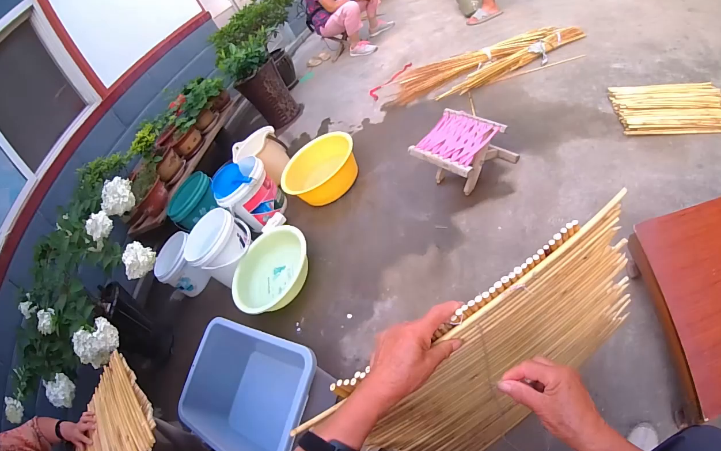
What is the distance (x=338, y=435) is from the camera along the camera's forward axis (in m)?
0.314

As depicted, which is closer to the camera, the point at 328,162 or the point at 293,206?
the point at 328,162

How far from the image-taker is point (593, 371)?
0.640 m

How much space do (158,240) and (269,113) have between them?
1.150 m

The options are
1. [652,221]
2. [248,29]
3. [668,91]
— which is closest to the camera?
[652,221]

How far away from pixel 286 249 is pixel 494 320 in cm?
111.1

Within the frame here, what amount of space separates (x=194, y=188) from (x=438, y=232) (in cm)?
130.3

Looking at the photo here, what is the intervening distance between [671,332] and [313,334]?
3.333ft

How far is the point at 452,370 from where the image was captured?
442 millimetres

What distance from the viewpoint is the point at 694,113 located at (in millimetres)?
790

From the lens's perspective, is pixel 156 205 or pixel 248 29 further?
pixel 248 29

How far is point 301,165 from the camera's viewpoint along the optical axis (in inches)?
60.38

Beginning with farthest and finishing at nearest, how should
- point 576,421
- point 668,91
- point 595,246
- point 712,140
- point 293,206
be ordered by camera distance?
point 293,206 > point 668,91 > point 712,140 > point 595,246 > point 576,421

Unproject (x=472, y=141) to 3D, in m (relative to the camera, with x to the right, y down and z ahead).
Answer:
(0.347, -0.270, 1.057)

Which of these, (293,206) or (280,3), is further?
(280,3)

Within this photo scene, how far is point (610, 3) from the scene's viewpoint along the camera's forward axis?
1.432 meters

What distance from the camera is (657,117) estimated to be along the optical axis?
878mm

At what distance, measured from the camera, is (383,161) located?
4.814ft

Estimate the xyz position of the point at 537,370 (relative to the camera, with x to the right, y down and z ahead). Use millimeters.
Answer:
(173, 148, 302)

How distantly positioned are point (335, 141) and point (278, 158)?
1.201ft

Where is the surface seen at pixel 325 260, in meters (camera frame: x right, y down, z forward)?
(-0.128, 0.126, 1.281)

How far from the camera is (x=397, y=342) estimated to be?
37.3 centimetres

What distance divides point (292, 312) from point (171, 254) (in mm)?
807
